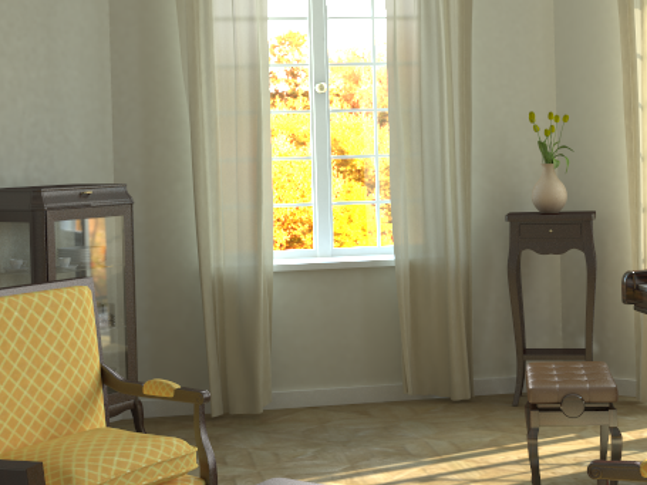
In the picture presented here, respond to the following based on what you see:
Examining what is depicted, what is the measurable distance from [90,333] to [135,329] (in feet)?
6.70

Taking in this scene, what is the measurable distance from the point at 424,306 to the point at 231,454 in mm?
1624

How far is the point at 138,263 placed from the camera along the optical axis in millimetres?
7478

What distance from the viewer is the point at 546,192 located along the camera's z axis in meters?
7.32

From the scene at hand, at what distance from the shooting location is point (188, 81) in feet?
23.7

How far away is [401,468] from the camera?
6136 millimetres

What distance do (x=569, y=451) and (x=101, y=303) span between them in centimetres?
250

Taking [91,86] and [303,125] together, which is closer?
[91,86]

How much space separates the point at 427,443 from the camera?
662 centimetres

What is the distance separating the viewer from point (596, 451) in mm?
6291

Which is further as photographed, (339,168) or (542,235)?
(339,168)

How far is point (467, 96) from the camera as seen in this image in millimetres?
7466

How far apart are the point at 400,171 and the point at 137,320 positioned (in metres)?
1.77

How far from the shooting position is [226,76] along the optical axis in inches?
287

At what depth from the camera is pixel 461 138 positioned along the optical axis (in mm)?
7527

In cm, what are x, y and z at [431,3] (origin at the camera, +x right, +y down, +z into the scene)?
(64, -141, 737)

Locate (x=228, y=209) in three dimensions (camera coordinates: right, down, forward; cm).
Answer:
(-55, -19, 736)

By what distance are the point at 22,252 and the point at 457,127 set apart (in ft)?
8.62

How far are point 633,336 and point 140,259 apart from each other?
9.72ft

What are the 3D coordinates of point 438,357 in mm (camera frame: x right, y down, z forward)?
(692, 687, 7594)
